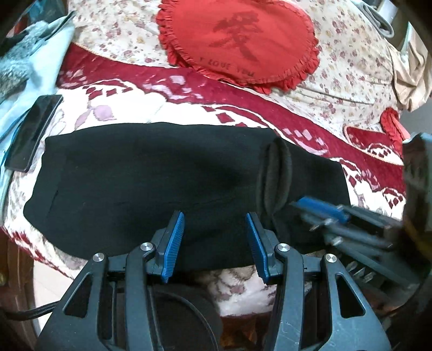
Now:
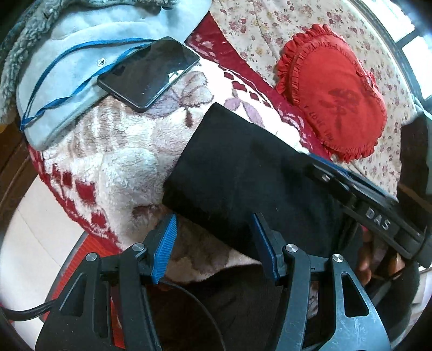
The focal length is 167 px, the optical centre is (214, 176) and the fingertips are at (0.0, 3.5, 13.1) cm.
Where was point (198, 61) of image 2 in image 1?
[62, 99]
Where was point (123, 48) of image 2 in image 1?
[11, 132]
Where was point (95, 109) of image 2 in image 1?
[11, 185]
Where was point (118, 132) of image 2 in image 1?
[20, 193]
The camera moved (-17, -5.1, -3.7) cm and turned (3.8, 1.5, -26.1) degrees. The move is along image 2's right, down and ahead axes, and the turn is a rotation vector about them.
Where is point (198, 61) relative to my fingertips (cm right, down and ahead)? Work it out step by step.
Match in image 1: (62, 99)
Lens distortion: too large to triangulate
Depth ≈ 22.9 cm
Right of the camera ≈ -2.5 cm
Down from the camera ≈ -19.2 cm
From the fingertips = (right, down, depth) − fingertips = (-2.5, -19.2, 22.9) − (0.0, 3.5, 13.1) = (-2.5, -22.7, 9.8) cm
Between the fingers? no
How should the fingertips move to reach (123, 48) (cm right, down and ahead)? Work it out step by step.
Match in image 1: (11, 132)
Lens distortion: too large to triangulate
Depth ≈ 14.4 cm
Right of the camera ≈ -11.8 cm
Down from the camera ≈ -16.7 cm
From the fingertips = (right, down, depth) − fingertips = (-11.8, -16.7, 14.4) − (0.0, 3.5, 13.1) = (-11.8, -20.2, 1.3) cm
Between the fingers? no
